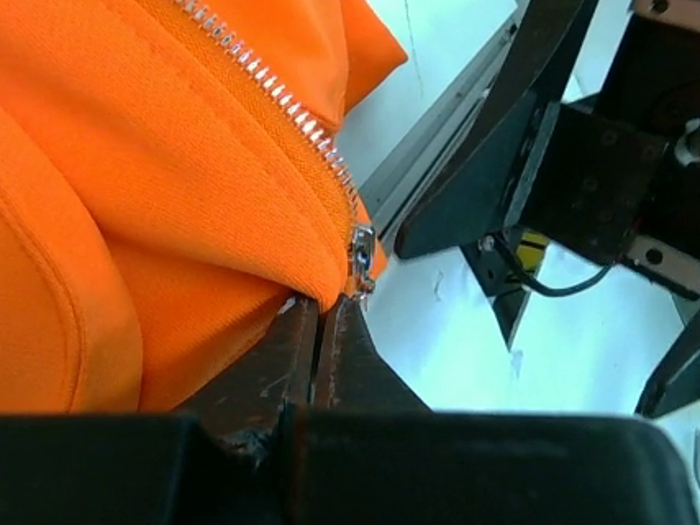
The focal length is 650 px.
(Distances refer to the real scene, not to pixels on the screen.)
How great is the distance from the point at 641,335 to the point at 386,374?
2.090 ft

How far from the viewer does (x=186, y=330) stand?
0.480 ft

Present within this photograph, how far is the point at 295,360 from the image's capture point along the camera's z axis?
10.2cm

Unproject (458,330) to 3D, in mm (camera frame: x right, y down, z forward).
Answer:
(63, 40, 380)

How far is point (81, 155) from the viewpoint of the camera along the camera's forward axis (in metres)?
0.136

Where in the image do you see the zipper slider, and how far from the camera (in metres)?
(359, 260), 0.142 metres

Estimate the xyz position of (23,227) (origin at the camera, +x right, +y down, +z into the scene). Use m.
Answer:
(-0.065, -0.007, 0.128)

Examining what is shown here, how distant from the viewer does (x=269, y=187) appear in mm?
131

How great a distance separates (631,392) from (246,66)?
0.569 m

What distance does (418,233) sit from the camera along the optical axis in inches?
7.92

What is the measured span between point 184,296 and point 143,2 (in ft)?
0.207

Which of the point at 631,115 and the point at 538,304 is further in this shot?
the point at 538,304

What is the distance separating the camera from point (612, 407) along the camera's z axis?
1.802 feet

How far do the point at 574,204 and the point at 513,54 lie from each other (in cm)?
6.1

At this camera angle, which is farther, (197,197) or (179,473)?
(197,197)

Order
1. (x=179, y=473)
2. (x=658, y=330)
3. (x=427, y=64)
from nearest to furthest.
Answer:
(x=179, y=473), (x=427, y=64), (x=658, y=330)

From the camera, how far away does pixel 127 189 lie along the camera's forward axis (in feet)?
0.449

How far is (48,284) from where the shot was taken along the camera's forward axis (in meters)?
0.130
